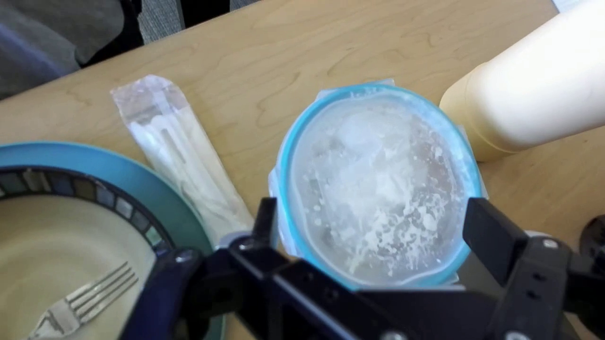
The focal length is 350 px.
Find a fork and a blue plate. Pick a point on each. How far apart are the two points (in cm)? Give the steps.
Fork: pixel (72, 312), depth ~ 25.1 cm
Blue plate: pixel (47, 168), depth ~ 23.5 cm
Difference in the image plane ~ 10.4 cm
Depth difference = 25.1 - 23.5 = 1.6 cm
Straight-line distance = sqrt(difference in the image plane**2 + depth difference**2) = sqrt(10.4**2 + 1.6**2) = 10.5 cm
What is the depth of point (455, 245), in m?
0.263
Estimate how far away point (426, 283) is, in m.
0.247
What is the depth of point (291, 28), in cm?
35.9
